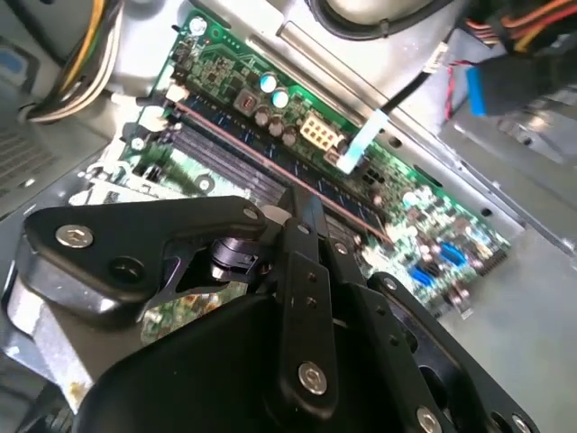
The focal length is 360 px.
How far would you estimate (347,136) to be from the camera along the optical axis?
0.194 metres

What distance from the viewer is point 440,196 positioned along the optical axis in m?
0.222

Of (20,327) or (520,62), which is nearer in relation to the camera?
(20,327)

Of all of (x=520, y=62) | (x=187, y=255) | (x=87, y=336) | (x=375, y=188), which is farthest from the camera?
(x=375, y=188)

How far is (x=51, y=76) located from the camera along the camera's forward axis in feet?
0.635

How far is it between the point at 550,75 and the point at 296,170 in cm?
11.3

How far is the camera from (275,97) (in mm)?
184

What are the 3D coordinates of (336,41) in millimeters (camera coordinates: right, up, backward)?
(26, 93, -191)

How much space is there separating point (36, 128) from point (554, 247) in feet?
0.994

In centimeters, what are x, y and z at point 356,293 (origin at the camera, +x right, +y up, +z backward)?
(1.8, -2.1, -9.5)

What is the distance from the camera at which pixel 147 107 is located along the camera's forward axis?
181 millimetres

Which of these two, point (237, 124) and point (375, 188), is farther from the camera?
point (375, 188)

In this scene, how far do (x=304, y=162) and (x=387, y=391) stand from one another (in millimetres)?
145

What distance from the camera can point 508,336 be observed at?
21.3 centimetres

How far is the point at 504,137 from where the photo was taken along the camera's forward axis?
6.35 inches

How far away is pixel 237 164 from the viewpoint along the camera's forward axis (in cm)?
20.5

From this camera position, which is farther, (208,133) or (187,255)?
(208,133)

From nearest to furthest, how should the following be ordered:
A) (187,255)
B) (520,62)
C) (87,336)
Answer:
(87,336), (187,255), (520,62)

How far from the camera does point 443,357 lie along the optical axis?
94 millimetres

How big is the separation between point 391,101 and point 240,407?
6.57 inches

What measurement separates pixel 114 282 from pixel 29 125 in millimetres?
161

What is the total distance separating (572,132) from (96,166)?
0.218 meters

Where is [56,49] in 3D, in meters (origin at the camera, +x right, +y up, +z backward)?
(-0.123, 0.088, -0.187)
